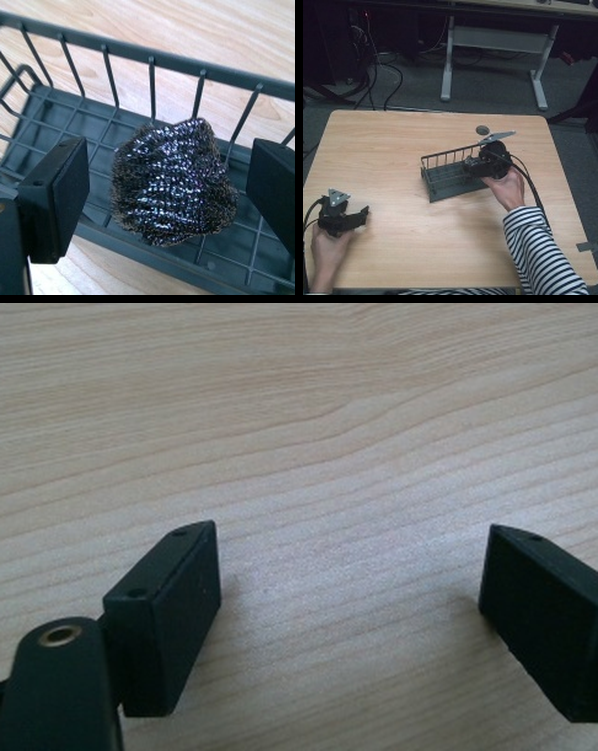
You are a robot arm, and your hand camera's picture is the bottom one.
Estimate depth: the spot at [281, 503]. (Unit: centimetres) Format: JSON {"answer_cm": 12.2}
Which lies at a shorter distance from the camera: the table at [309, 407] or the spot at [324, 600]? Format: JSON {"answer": "spot at [324, 600]"}
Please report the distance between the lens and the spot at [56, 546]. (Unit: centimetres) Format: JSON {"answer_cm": 11.6}
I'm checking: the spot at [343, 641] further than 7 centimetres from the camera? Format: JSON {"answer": true}
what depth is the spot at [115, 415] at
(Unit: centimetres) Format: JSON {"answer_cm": 14.0}
